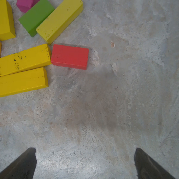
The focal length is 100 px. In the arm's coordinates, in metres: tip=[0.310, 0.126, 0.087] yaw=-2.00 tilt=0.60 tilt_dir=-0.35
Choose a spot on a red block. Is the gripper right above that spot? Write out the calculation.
Red block: pixel (69, 56)
Where the gripper would land: (86, 133)
Gap right in the image: about -0.028 m
Gap up in the image: about 0.119 m
Image right, in the arm's axes = (cos(yaw), sin(yaw)) = (cos(-2.00), sin(-2.00)) = (-0.416, -0.909)
Image up, in the arm's axes = (-sin(yaw), cos(yaw)) = (0.909, -0.416)
Move = gap right * image right + gap up * image up = -0.028 * (-0.416, -0.909) + 0.119 * (0.909, -0.416) = (0.120, -0.024) m
Target = tip + move = (0.310, 0.126) + (0.120, -0.024) = (0.430, 0.102) m
Length of the move = sqrt(0.120^2 + (-0.024)^2) = 0.122 m
Lined up (within 0.02 m)? 0.122 >= 0.02, so no
